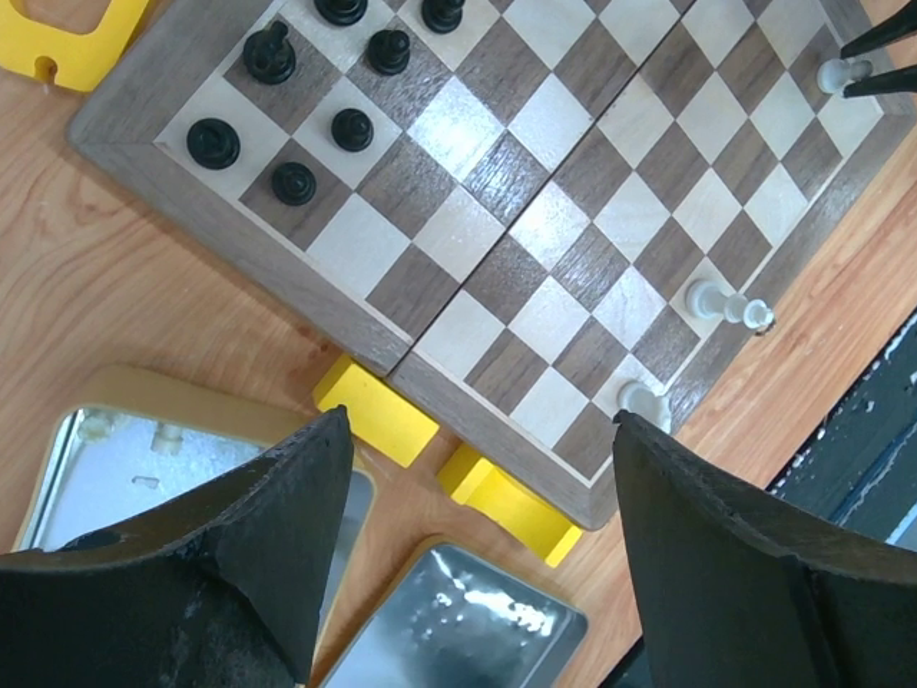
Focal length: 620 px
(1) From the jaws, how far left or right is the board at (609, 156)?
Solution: right by 5.5 cm
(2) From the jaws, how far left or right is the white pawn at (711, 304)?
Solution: right by 10.8 cm
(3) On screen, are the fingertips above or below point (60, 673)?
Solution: above
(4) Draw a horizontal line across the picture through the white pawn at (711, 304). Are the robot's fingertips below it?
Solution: yes
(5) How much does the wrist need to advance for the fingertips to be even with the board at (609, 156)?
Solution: 16.0 cm
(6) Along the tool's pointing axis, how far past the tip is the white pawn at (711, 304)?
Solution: 12.5 cm
